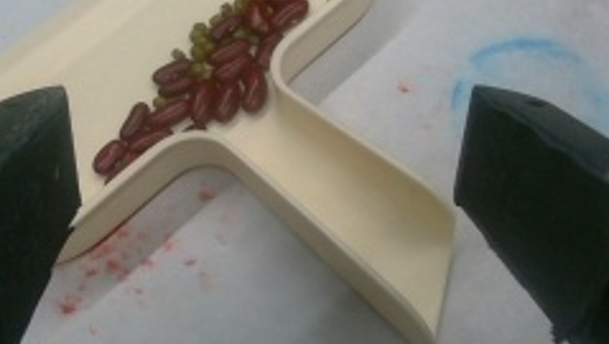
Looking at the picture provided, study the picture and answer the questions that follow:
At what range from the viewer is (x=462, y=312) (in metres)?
0.141

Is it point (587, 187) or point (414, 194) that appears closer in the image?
point (587, 187)

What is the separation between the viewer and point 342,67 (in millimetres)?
182

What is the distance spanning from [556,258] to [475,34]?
11.0 centimetres

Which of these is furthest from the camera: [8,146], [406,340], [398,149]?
[398,149]

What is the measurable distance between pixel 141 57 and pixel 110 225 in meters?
0.068

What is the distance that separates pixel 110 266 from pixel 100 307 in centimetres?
1.2

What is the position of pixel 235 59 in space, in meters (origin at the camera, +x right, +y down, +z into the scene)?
(-0.023, -0.038, 0.184)

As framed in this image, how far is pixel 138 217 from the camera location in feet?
0.540

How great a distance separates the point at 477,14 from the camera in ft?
0.609

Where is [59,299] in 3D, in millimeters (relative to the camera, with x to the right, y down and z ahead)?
(-71, 37, 154)

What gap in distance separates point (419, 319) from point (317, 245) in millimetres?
32

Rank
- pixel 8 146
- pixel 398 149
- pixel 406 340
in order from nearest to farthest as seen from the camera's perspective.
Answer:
pixel 8 146 → pixel 406 340 → pixel 398 149

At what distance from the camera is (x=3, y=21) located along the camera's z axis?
0.219 meters

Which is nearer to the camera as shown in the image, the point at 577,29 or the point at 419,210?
the point at 419,210

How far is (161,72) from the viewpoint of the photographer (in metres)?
0.187

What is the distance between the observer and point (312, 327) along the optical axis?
0.468ft

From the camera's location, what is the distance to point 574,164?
3.31 inches

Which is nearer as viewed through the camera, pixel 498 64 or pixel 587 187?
pixel 587 187

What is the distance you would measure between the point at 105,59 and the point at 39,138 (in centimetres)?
12.3

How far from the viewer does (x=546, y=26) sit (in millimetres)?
180

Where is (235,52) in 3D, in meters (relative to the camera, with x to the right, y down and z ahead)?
(-0.024, -0.041, 0.186)

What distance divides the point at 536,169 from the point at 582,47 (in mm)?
101
